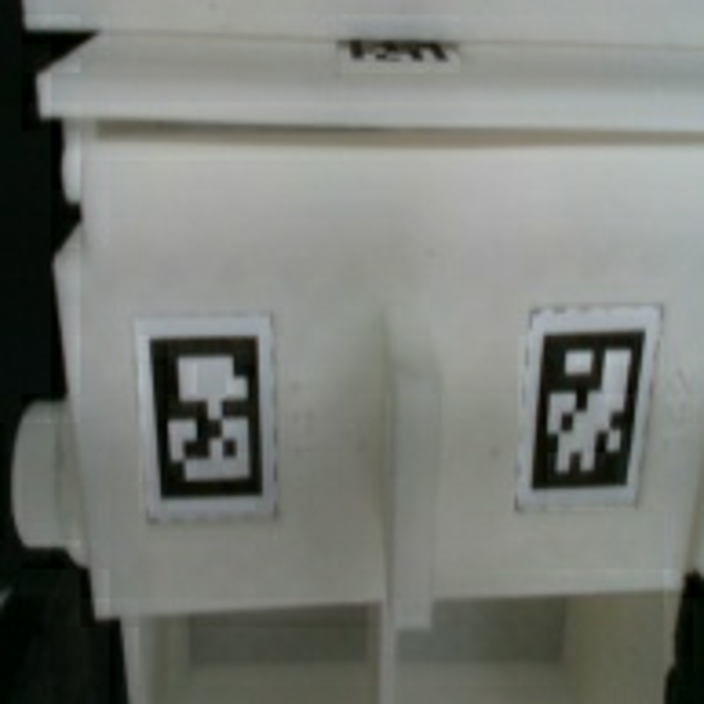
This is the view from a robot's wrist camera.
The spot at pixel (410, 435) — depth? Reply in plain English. Somewhere near 9.4 cm.
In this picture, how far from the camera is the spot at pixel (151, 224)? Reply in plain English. The camera is 10.3 cm from the spot at pixel (151, 224).
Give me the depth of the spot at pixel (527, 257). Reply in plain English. Roughly 10.8 cm from the viewpoint.
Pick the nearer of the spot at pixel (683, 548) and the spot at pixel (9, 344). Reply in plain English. Going with the spot at pixel (683, 548).
